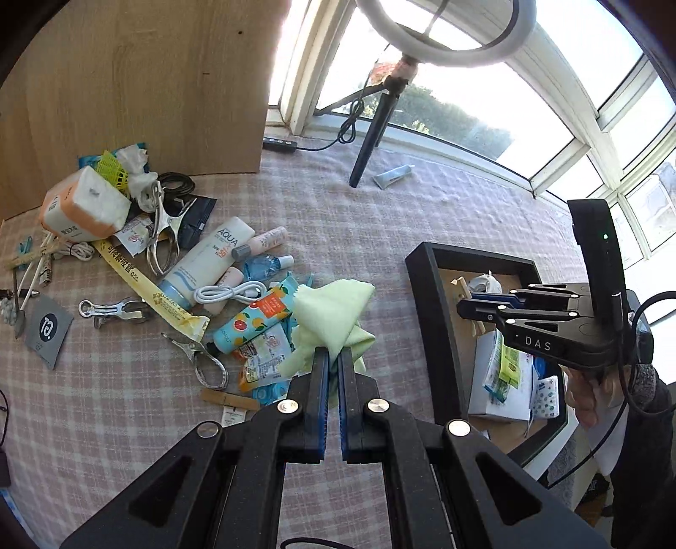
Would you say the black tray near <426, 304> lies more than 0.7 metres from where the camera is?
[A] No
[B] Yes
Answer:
[A] No
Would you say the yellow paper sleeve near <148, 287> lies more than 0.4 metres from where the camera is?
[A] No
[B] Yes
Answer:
[A] No
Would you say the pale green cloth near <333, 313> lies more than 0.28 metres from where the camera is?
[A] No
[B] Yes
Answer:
[A] No
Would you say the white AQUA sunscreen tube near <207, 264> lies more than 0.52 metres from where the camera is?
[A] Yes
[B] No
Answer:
[B] No
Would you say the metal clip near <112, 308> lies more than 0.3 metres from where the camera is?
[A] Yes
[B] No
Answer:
[B] No
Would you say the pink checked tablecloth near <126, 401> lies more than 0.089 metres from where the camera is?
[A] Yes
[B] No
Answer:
[A] Yes
